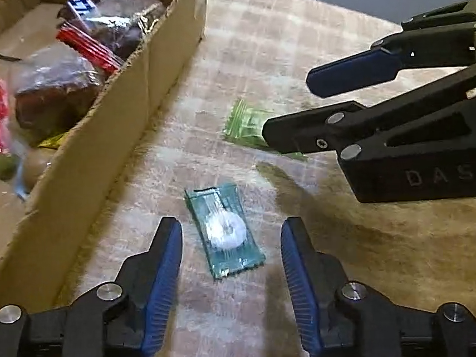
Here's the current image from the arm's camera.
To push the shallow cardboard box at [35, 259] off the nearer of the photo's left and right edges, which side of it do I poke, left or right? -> right
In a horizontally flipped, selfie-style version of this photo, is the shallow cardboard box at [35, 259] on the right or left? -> right
